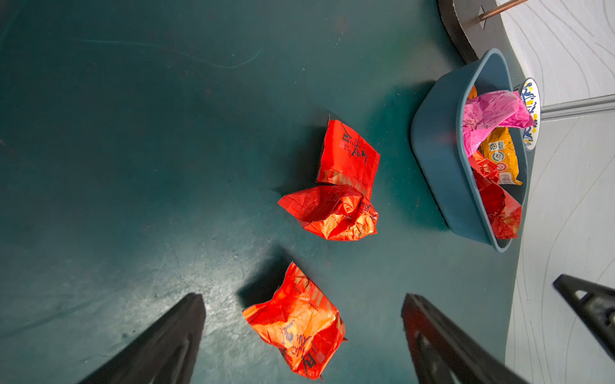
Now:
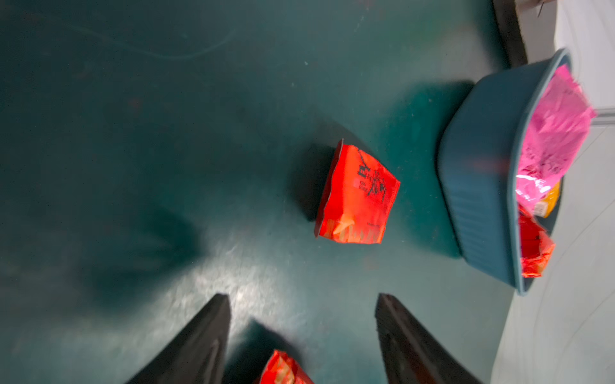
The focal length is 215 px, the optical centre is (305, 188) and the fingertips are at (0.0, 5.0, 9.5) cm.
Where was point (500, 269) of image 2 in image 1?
[476, 229]
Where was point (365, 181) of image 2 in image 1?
[348, 145]
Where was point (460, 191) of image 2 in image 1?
[430, 161]
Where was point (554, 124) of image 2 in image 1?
[493, 104]
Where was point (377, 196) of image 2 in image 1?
[360, 158]
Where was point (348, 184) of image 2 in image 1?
[335, 145]
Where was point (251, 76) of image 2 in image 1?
[270, 77]
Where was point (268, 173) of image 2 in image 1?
[281, 141]
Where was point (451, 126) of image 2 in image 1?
[418, 112]
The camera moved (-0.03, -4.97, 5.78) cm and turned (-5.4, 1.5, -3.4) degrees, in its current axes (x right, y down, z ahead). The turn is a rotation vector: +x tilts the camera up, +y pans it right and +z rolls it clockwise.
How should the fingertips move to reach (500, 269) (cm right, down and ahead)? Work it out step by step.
In image 1: (476, 229)
Lens distortion: small
With the camera's turn undone = (476, 229) rotated by (5.4, -1.5, 3.4) degrees = (462, 217)
Shift in y = 217 - 269 = -52 px
Pixels from centre = 217 - 188 = 29 px
Depth = (focal length * move down - pixels from centre * move ahead) / shift = (215 * (-4.97) - 29 * 5.78) / (-52) = (-1068.55 - 167.62) / (-52) = -1236.17 / (-52) = 23.8 cm
Right of the camera ≈ 21.7 cm
Down from the camera ≈ 8.5 cm
Offset = (right, down, depth) - fingertips = (21.7, 8.5, 23.8) - (0.0, 5.0, 9.5) = (21.7, 3.5, 14.3) cm
Between the fingers? no
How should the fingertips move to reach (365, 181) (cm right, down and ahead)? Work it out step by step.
In image 1: (348, 145)
Lens distortion: small, but non-square pixels can throw off triangulation
Depth by eye ≈ 13.8 cm
Right of the camera = (x - centre x) * depth / focal length = (365 - 305) * 13.8 / 215 = 3.9 cm
Down from the camera = (y - centre y) * depth / focal length = (181 - 188) * 13.8 / 215 = -0.4 cm
Offset = (right, down, depth) - fingertips = (3.9, -0.4, 13.8) - (0.0, 5.0, 9.5) = (3.9, -5.4, 4.3) cm
Between the fingers? no
